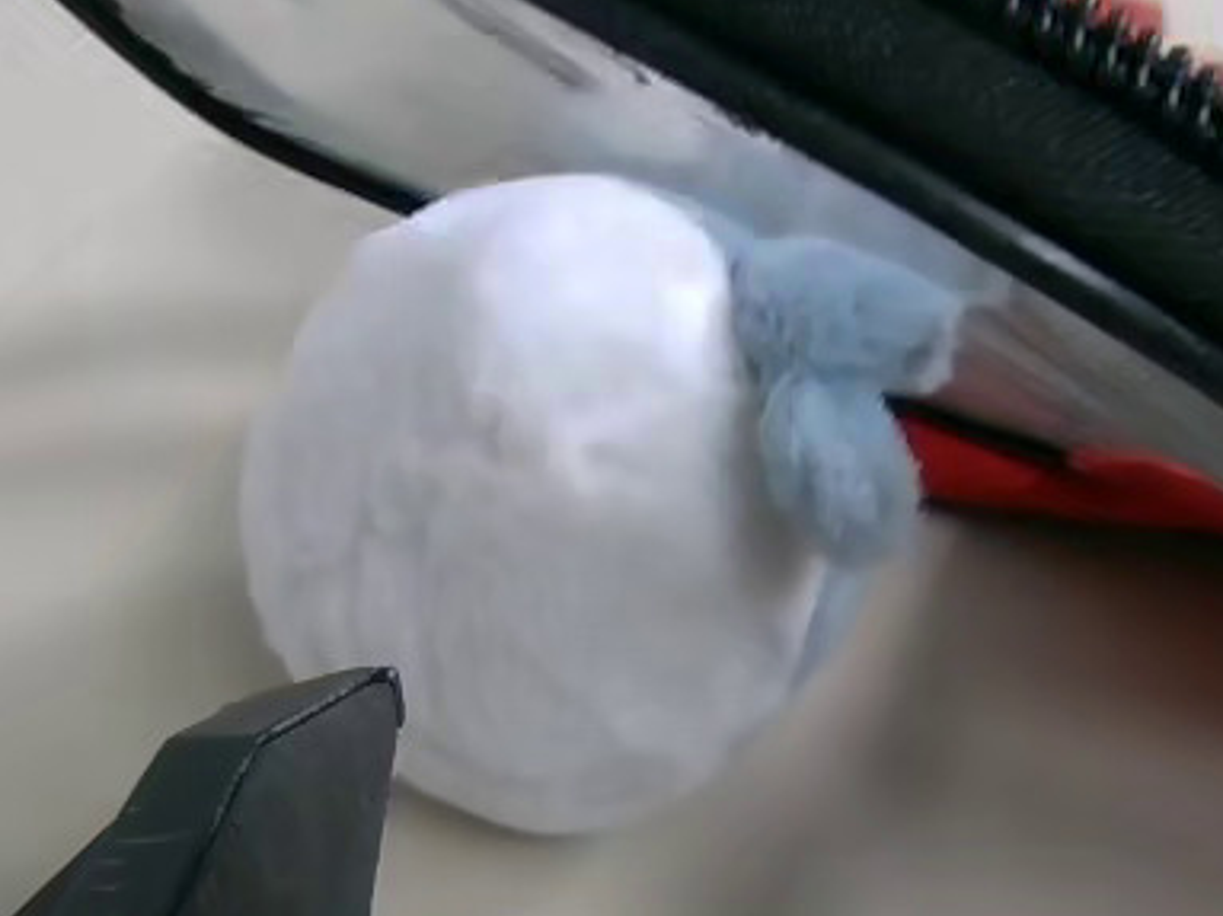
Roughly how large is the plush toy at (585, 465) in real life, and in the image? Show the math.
True size ≈ 6.3 cm
Opposite edges: (450, 804), (690, 205)
Size in pixels = √((690 − 450)² + (804 − 205)²) = 645 px
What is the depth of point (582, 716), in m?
0.12
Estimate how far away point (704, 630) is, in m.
0.12
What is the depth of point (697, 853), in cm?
15.0
